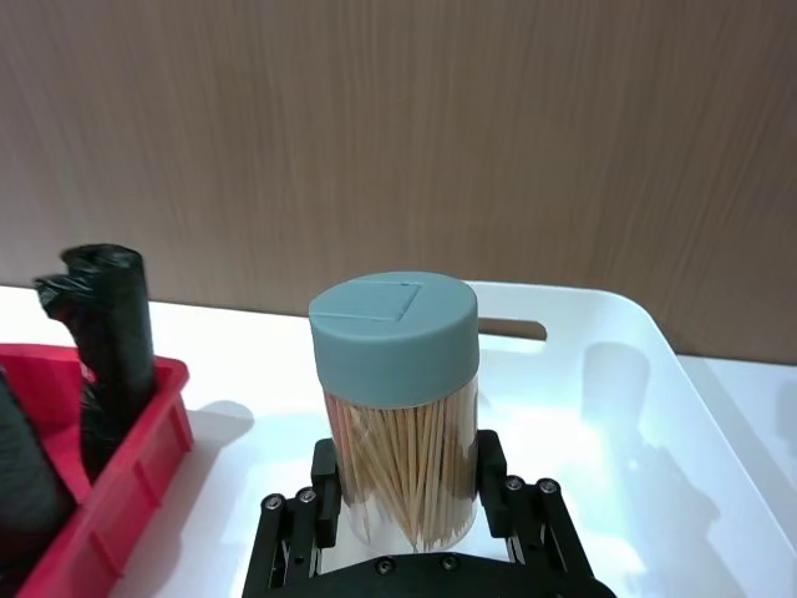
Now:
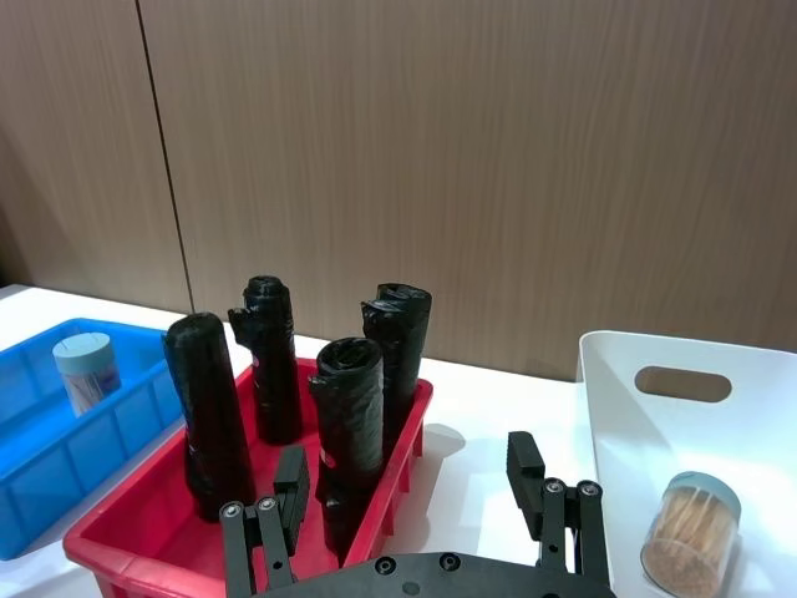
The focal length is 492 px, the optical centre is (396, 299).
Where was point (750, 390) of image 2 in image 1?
[565, 336]
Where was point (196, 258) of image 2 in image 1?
out of view
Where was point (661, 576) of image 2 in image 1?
hidden
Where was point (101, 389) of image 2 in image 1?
out of view
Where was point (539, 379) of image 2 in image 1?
hidden
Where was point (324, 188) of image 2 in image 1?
[44, 97]
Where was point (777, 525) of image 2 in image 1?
[582, 482]
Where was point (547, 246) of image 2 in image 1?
[345, 167]
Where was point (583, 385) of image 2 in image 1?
hidden
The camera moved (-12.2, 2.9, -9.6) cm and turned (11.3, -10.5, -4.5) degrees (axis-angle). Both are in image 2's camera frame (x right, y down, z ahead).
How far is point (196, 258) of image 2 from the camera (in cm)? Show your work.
In image 1: out of view, so can't triangulate
Depth by eye ≈ 69.8 cm
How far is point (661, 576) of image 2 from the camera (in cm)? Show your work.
In image 1: hidden, so can't triangulate
Depth by eye ≈ 33.0 cm
